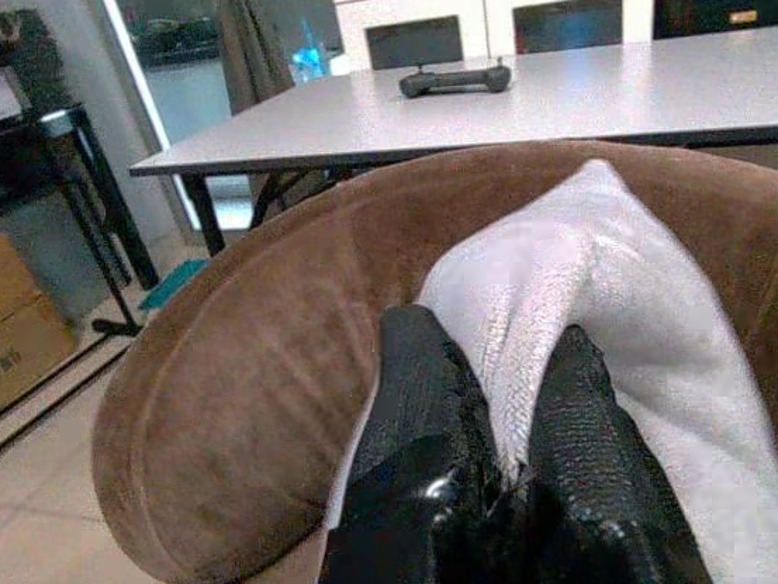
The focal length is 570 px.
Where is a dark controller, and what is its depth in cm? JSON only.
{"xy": [453, 80], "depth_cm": 103.4}
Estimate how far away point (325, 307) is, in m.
0.640
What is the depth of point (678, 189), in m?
0.580
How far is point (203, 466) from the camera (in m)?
0.571
